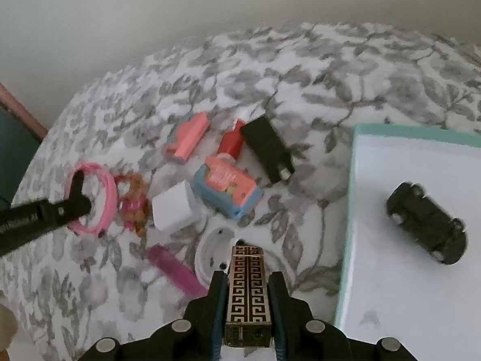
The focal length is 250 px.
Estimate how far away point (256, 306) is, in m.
0.09
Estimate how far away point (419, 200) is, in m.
0.15
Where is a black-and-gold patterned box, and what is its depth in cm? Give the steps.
Pixel: (249, 292)
Edges: (228, 295), (268, 295)
Size in the image = 268 - 228 = 40 px
True size ≈ 1.7 cm
Distance = focal length × true size / size in the image = 250 × 1.7 / 40 = 10.6 cm
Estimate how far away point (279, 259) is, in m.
0.20
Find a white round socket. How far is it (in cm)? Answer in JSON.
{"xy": [216, 256], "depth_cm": 22.5}
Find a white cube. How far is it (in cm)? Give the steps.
Pixel: (171, 209)
Edges: (167, 189), (183, 228)
Size in the image = √((183 - 167)² + (228 - 189)²) = 42 px
True size ≈ 4.2 cm
Distance = focal length × true size / size in the image = 250 × 4.2 / 42 = 25.0 cm
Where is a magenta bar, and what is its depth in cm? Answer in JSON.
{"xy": [175, 270], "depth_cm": 22.4}
